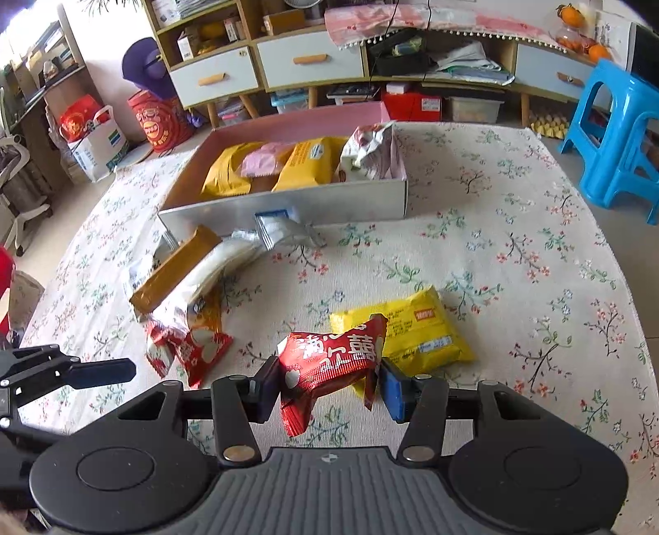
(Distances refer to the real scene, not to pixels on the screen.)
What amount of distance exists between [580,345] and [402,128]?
1.174 ft

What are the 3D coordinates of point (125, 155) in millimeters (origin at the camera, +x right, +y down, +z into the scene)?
(-1201, -795, 1366)

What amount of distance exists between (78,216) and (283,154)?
1556 millimetres

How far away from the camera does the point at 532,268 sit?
23.0 cm

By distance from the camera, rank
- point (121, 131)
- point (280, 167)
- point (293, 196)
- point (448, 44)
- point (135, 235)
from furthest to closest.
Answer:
point (121, 131)
point (448, 44)
point (135, 235)
point (280, 167)
point (293, 196)

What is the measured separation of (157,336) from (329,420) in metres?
0.140

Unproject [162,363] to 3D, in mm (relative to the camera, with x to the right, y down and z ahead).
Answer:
(-134, 57, 211)

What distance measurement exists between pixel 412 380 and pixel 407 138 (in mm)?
367

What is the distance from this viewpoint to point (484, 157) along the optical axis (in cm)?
33.0

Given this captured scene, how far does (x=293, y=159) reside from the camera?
11.40 inches

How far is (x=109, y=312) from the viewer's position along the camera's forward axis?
0.923ft

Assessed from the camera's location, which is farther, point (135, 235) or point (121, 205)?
point (121, 205)

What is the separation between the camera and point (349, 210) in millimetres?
275

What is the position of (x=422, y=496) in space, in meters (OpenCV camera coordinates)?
(0.016, 0.036, 0.044)

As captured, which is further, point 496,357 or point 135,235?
point 135,235

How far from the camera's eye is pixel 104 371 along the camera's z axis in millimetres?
162

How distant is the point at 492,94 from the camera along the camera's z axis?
843 mm

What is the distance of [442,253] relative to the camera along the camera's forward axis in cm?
25.2

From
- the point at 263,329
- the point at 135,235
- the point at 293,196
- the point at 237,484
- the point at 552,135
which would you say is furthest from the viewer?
the point at 552,135

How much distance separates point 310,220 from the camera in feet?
0.937

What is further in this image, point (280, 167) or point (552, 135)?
point (552, 135)

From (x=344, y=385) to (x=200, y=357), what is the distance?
5.43 inches

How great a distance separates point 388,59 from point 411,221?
2.958ft
